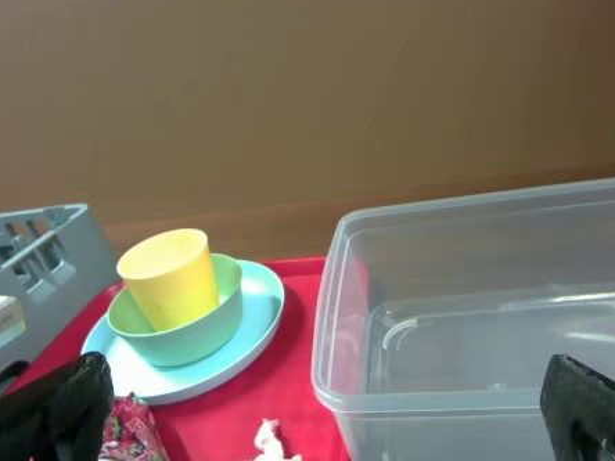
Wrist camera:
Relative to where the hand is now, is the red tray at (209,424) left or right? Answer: left
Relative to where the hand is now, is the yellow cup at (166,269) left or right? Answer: left
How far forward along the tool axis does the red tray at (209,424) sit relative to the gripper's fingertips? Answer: 15 cm
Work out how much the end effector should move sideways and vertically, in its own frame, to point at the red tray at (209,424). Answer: 8 cm to the left, then 20 cm down
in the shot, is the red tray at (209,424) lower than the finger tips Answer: yes
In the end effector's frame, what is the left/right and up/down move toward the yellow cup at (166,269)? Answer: 13 cm to the left, then 12 cm down
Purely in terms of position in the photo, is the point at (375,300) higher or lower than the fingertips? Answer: higher
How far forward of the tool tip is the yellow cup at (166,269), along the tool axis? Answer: 23 cm
